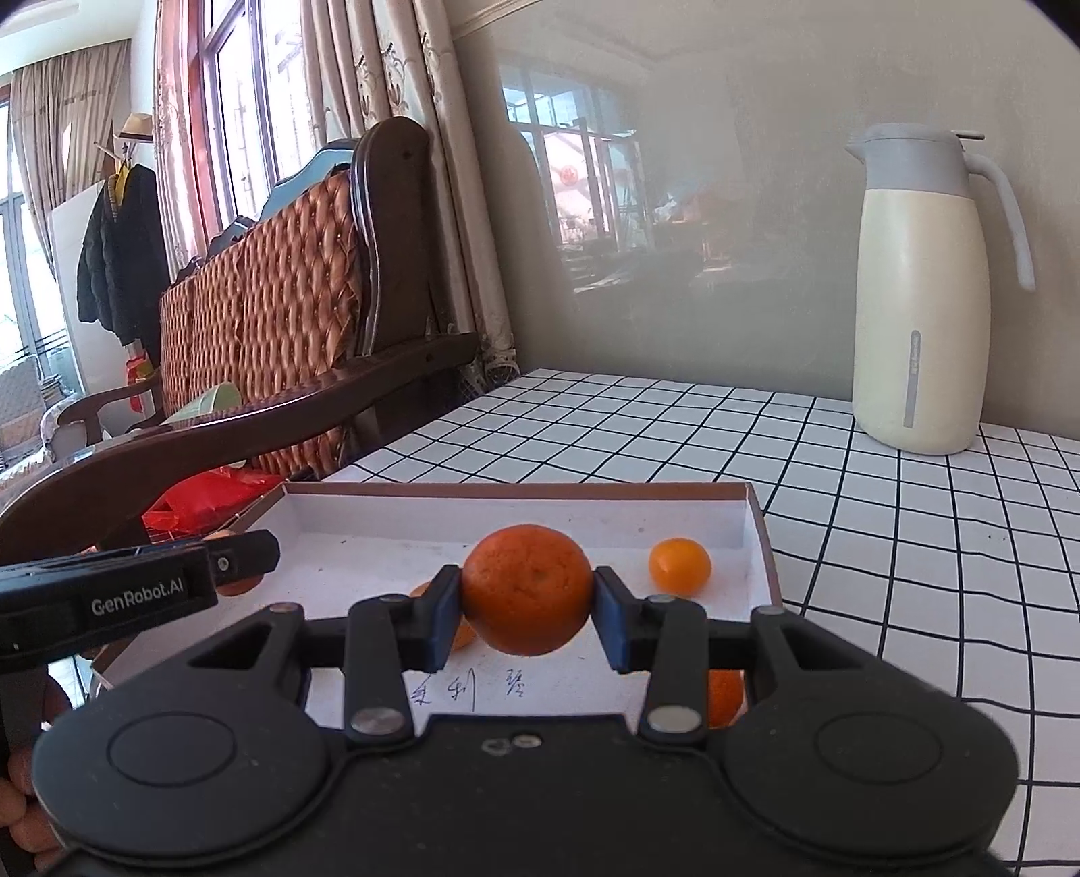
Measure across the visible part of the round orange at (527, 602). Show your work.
True size ~ 3.5 cm
Edge pixels: (527, 524), (527, 655)
Size in the image = 655 - 524 = 131 px
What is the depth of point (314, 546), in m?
0.352
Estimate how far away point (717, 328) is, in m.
0.545
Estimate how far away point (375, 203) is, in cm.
58.2
